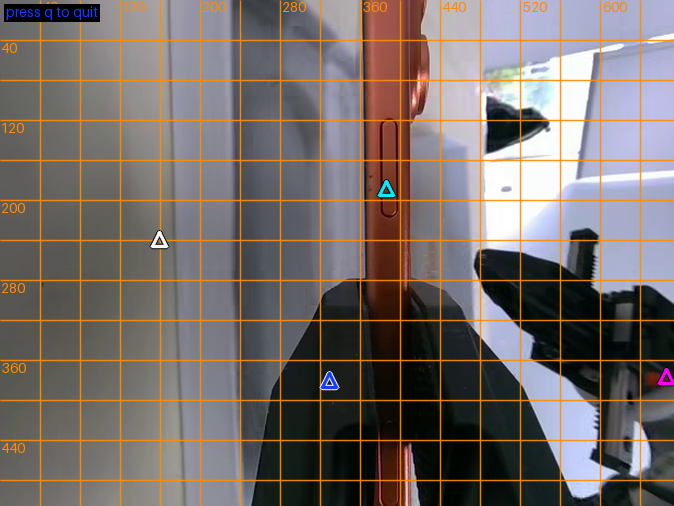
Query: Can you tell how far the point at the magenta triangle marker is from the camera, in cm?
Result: 18.6
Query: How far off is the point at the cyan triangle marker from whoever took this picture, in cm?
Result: 8.2
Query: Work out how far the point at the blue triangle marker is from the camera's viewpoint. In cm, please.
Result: 6.2
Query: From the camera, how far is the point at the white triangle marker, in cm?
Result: 11.7
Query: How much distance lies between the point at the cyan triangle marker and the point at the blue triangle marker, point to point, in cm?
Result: 3.8
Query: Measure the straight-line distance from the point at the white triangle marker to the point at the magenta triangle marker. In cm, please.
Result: 21.5
